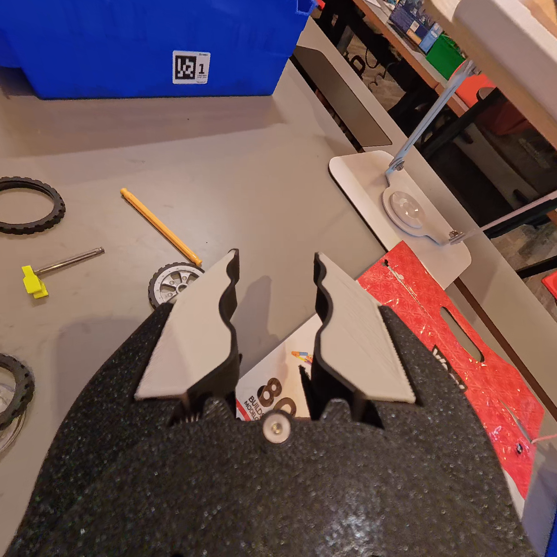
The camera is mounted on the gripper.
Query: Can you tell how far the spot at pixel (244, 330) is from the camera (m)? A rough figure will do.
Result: 0.18 meters
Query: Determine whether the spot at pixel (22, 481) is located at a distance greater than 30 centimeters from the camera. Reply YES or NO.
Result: NO
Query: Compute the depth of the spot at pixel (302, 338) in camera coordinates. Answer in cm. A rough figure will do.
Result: 20 centimeters
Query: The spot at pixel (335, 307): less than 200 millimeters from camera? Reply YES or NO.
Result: YES
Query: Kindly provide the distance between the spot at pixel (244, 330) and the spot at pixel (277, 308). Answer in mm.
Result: 36 millimeters
